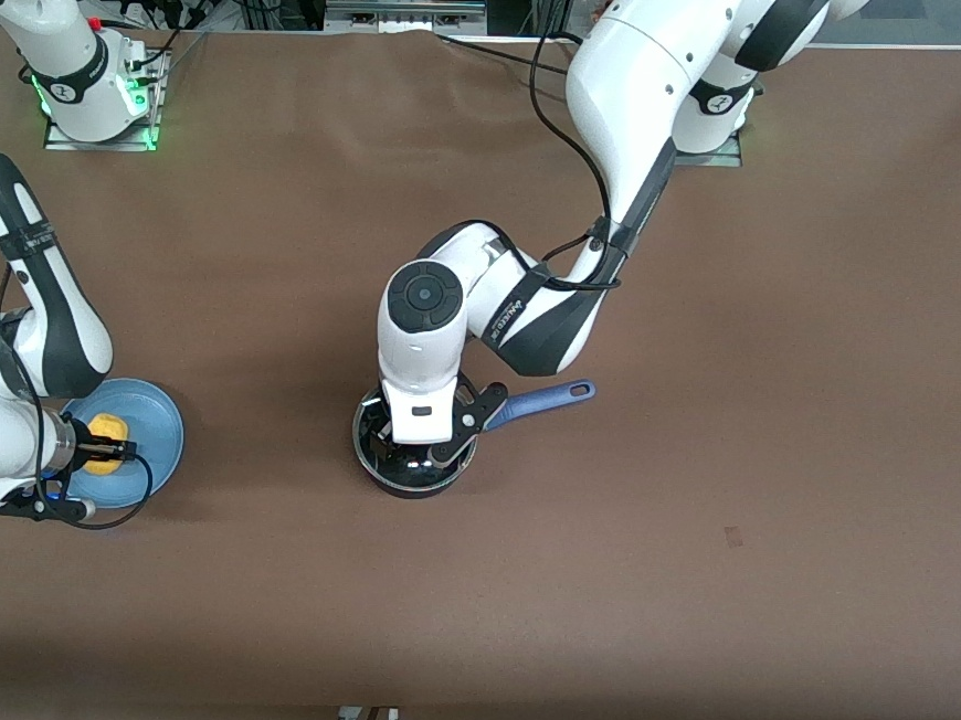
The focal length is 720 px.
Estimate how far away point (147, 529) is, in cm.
104.4
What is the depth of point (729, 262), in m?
1.184
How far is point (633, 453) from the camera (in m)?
1.077
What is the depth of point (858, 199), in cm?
122.0
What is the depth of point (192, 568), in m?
1.027
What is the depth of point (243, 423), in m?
1.097
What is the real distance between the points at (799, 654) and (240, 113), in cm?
122.6
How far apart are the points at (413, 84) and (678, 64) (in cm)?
72.8
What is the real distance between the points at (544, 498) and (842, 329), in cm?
56.5
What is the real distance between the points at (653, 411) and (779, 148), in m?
0.553
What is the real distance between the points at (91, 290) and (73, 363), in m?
0.468
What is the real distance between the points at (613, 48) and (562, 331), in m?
0.252
